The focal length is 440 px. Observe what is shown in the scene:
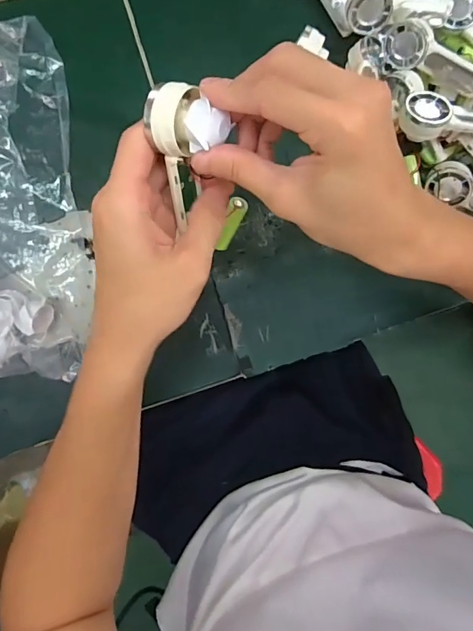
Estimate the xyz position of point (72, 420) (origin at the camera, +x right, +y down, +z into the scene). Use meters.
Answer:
(-0.100, 0.062, 0.276)

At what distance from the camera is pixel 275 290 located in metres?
0.397

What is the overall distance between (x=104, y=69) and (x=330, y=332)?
32.0 cm

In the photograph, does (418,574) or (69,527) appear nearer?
(69,527)

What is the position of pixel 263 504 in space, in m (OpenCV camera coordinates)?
(0.026, 0.174, 0.438)

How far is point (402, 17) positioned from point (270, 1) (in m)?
0.125

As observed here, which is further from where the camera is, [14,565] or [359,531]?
[359,531]

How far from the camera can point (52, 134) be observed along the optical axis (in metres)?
0.369

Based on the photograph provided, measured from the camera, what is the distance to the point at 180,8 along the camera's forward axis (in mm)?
388

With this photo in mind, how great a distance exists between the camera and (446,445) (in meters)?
0.976

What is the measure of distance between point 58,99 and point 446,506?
1018mm

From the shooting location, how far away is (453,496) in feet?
3.129

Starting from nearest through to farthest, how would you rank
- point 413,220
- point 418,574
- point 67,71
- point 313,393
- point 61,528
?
point 413,220
point 61,528
point 418,574
point 67,71
point 313,393

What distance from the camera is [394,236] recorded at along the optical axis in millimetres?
234

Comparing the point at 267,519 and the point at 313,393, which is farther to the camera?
the point at 313,393

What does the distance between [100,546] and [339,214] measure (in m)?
0.268

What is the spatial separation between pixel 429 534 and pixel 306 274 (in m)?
0.227

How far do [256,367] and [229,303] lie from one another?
62 mm

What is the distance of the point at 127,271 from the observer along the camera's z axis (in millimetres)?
226

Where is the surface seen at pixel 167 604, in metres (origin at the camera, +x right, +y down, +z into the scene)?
(-0.073, 0.302, 0.504)

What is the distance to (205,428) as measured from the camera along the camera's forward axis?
1.583ft

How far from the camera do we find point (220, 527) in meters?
0.464

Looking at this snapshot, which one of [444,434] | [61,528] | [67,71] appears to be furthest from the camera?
[444,434]
